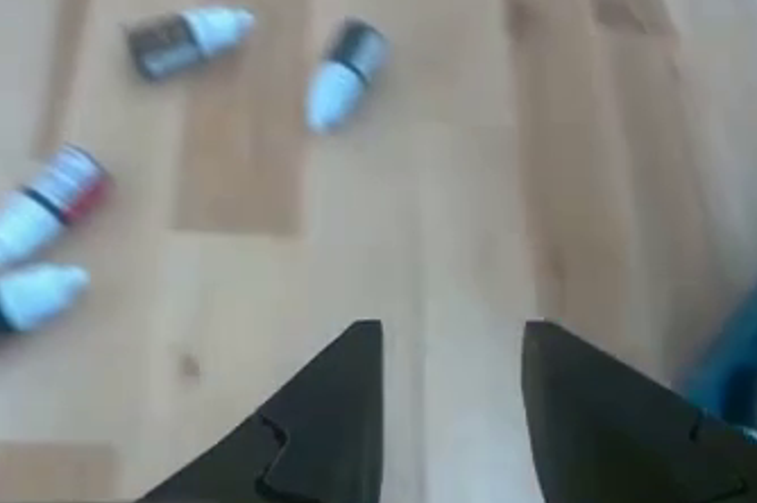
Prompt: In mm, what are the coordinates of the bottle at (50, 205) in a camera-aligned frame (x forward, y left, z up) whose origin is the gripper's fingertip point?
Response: (131, 119, 24)

